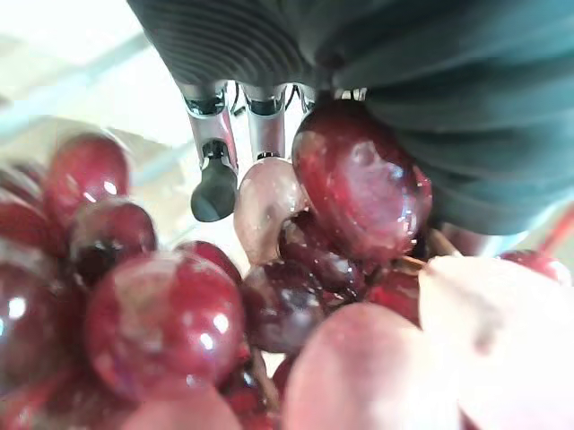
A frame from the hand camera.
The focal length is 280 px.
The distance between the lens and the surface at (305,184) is 7.5 centimeters.
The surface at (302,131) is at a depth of 7.5 centimeters.
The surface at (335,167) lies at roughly 6.7 centimeters from the camera.
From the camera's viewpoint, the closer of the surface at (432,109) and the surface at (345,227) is the surface at (432,109).
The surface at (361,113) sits 6.4 centimeters from the camera.
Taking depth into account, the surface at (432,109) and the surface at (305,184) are 3.5 centimeters apart.
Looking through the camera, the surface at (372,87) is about 5.3 centimeters away.
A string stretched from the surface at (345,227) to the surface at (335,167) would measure 1.6 centimeters.
